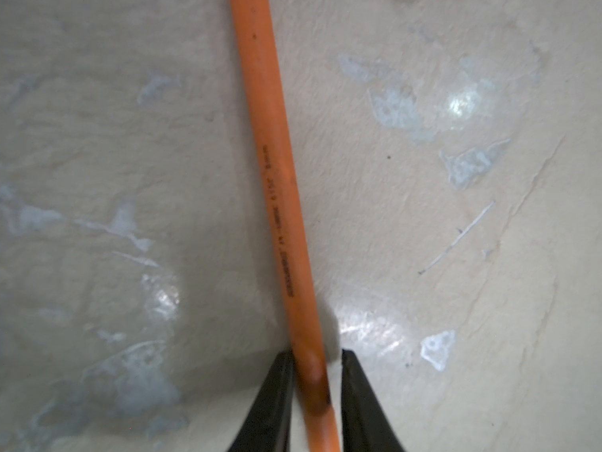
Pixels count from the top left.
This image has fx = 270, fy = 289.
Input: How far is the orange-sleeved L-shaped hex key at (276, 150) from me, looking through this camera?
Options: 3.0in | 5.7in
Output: 3.0in
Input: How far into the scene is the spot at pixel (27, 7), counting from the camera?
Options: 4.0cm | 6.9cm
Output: 6.9cm
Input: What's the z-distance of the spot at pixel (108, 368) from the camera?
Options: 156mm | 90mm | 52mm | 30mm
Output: 90mm
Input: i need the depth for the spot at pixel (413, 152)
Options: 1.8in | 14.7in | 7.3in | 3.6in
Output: 3.6in
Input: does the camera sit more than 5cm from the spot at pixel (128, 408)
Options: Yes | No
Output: Yes
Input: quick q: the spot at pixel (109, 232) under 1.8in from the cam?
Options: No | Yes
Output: No
